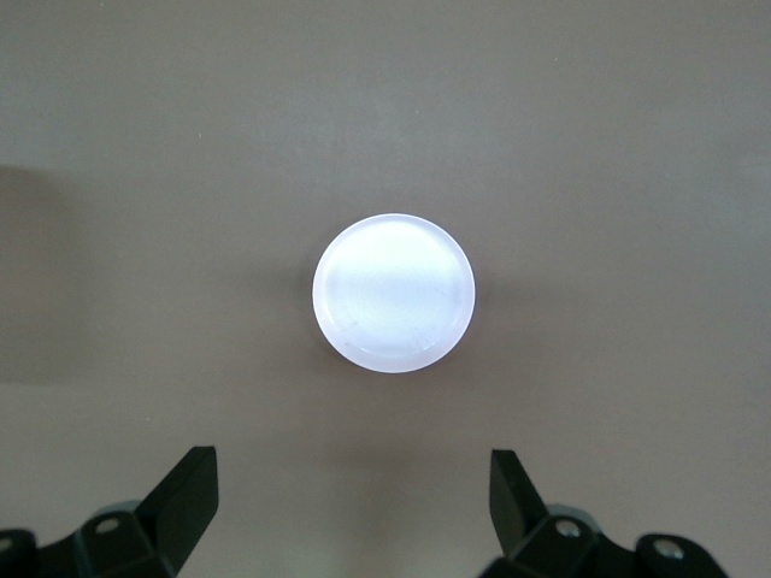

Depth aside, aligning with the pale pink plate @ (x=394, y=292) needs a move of 2.1 cm to the right and 1.3 cm up.
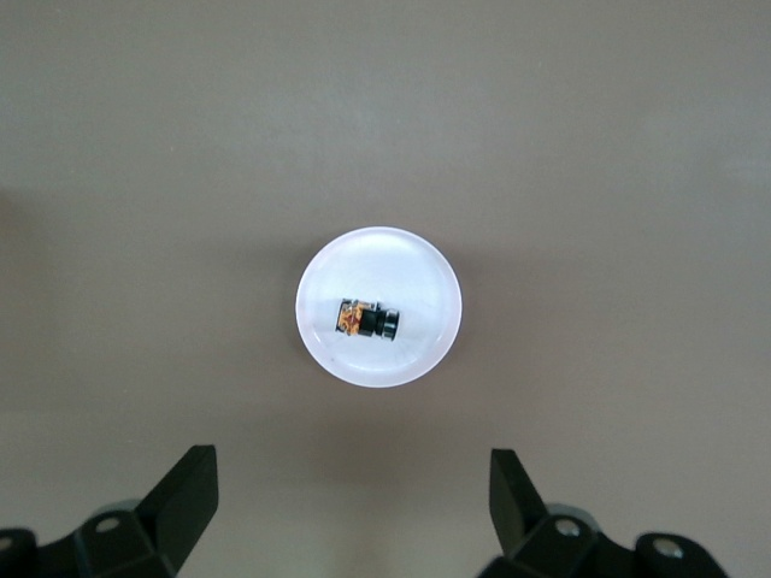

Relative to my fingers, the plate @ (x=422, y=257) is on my right.
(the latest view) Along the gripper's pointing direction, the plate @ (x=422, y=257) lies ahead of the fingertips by 36.2 cm.
